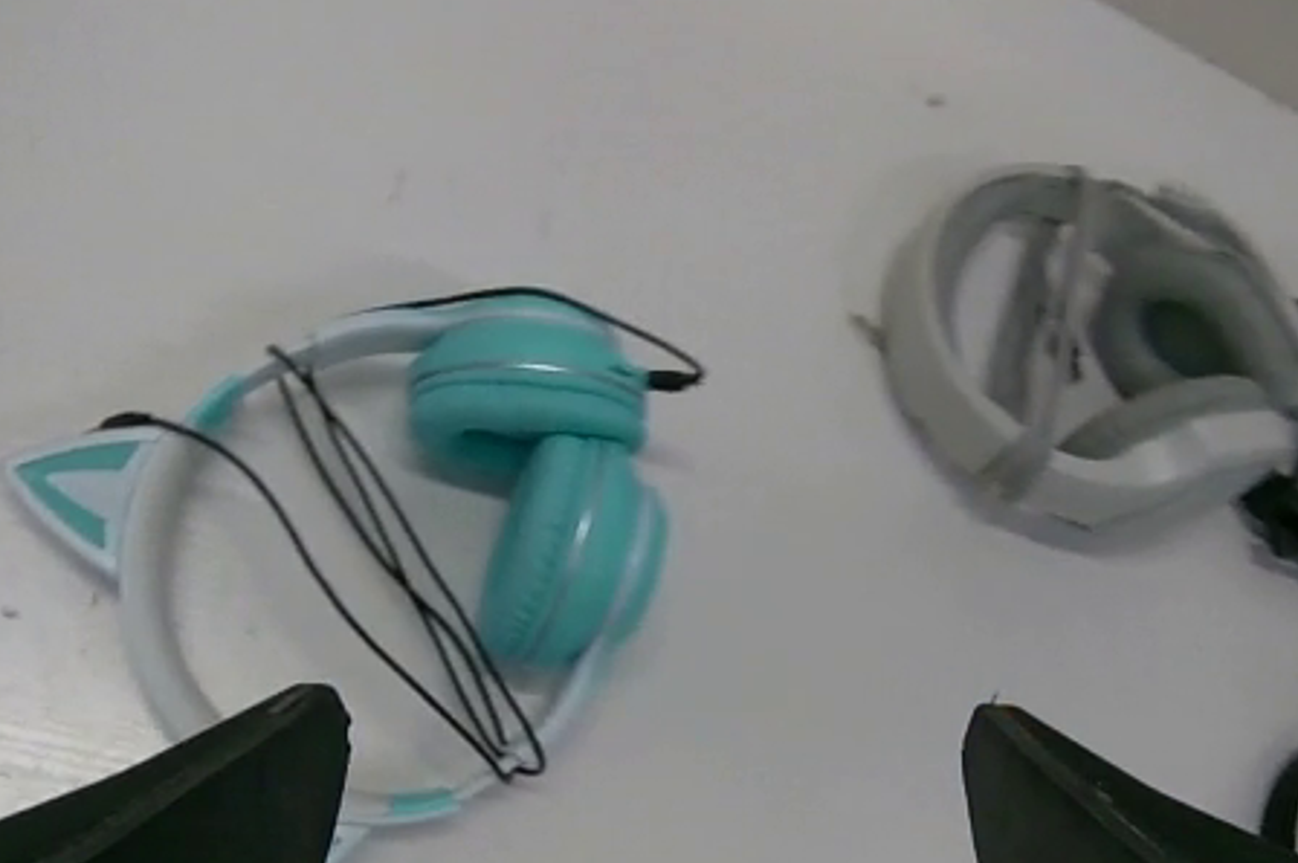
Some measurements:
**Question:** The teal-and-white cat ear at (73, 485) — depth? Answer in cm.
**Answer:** 36.7 cm

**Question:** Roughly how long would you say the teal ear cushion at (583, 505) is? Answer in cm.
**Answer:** 8.3 cm

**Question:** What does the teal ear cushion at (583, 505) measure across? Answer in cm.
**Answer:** 5.6 cm

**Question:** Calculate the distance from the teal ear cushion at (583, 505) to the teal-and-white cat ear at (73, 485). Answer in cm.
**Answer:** 16.5 cm

